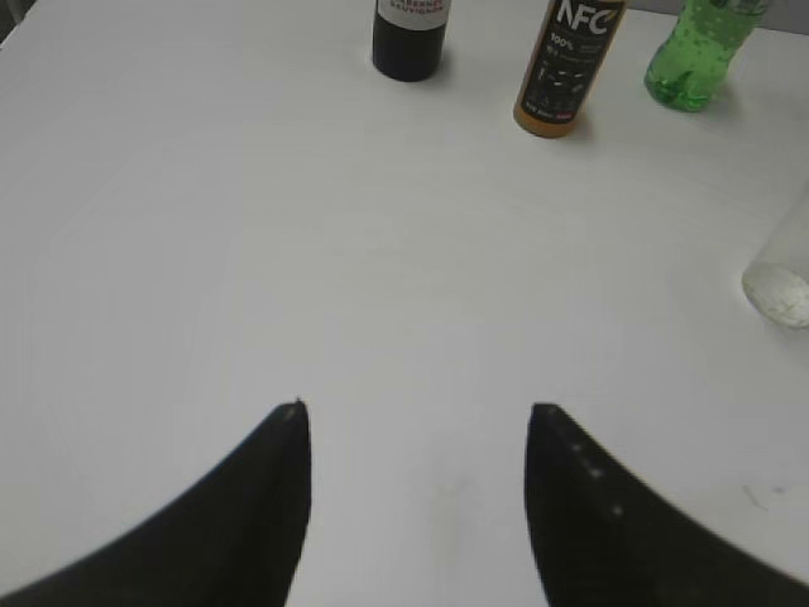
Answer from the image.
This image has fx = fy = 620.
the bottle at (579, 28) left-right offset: 5 inches to the right
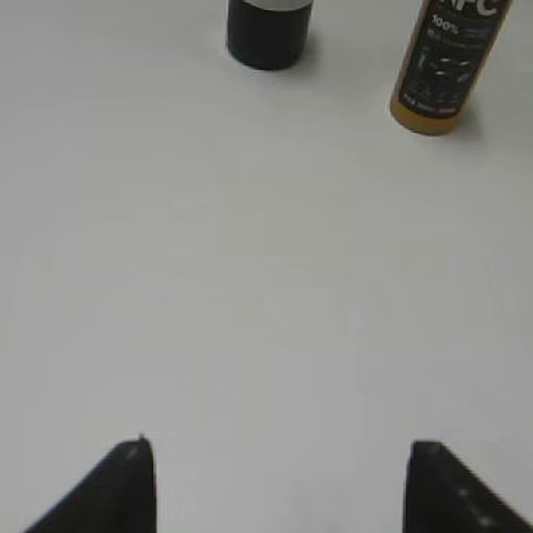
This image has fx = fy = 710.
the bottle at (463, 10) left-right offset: 4 inches to the right
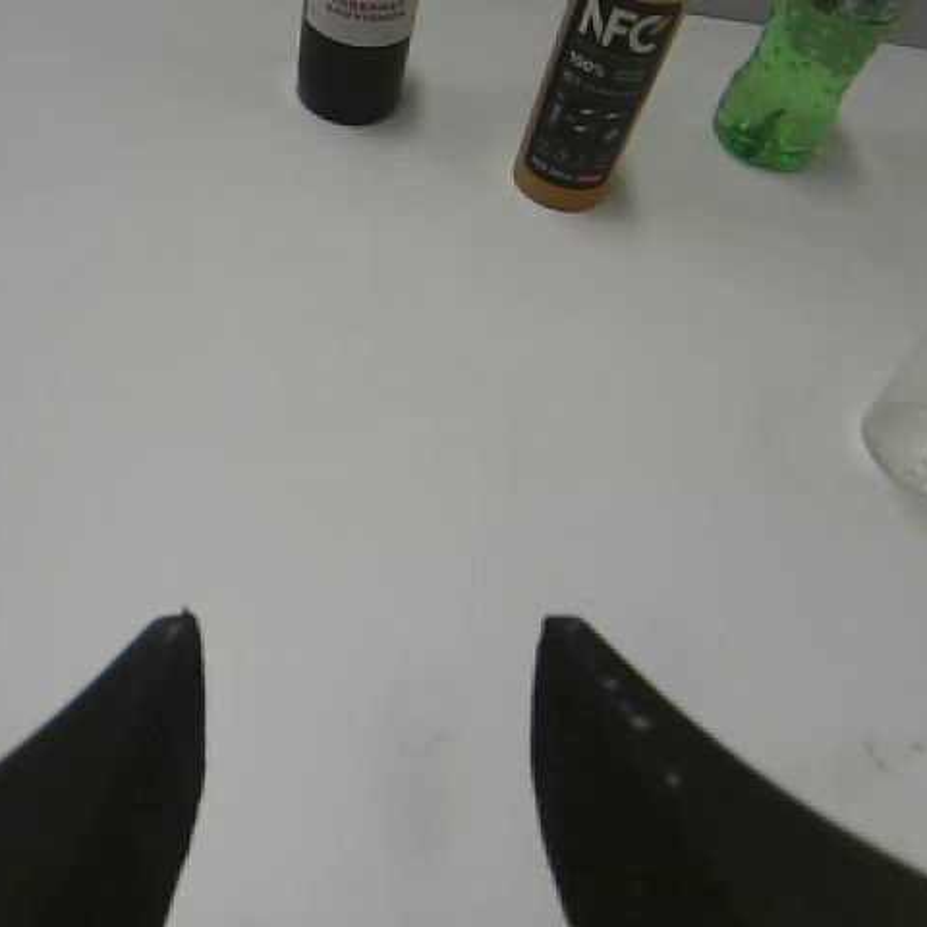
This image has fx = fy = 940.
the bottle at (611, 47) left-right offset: 4 inches to the right
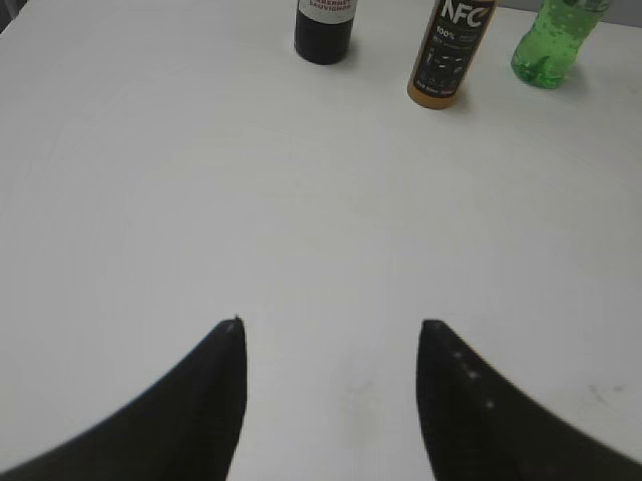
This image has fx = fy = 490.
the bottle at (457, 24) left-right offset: 4 inches to the right
